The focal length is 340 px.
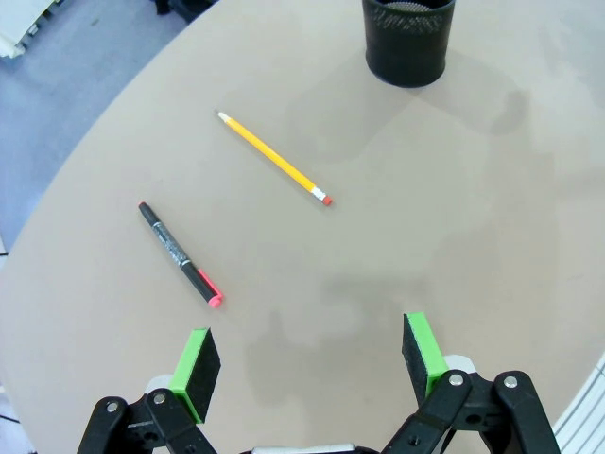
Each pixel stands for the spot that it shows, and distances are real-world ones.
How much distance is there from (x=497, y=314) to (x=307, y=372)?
16.2cm

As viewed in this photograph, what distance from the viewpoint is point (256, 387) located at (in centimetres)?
26.8

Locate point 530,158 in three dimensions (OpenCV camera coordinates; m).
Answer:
(0.207, -0.069, 0.262)

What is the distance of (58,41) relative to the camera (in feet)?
6.80

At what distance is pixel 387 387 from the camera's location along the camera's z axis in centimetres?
24.8

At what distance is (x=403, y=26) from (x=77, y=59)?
266.5 cm

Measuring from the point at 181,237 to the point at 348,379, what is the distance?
19.7 cm

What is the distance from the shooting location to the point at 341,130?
0.996 feet

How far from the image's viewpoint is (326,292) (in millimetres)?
275

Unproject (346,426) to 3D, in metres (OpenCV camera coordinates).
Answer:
(0.034, 0.155, 0.247)

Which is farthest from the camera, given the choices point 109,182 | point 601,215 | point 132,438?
point 109,182

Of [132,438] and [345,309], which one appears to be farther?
[345,309]

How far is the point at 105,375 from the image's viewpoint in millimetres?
298

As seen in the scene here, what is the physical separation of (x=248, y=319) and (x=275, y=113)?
195 millimetres

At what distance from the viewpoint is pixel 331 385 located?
0.26 metres

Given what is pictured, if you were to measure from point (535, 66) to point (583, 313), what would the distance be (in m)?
0.26

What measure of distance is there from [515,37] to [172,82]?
40.5cm

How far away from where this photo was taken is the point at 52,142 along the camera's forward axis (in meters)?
1.73

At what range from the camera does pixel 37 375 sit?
317 mm

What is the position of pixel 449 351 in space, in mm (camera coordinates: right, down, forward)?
(115, 93, 244)

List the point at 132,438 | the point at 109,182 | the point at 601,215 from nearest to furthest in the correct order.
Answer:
the point at 132,438, the point at 601,215, the point at 109,182

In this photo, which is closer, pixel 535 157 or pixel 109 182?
pixel 535 157

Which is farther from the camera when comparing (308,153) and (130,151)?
(130,151)
